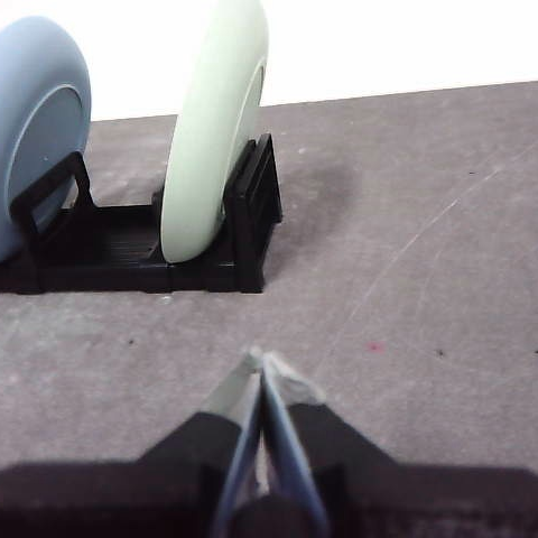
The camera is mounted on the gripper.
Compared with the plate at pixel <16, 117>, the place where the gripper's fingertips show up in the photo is lower.
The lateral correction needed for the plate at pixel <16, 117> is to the left.
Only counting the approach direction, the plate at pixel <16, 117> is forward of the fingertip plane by 22.8 cm.
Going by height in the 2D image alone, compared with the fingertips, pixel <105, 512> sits lower.
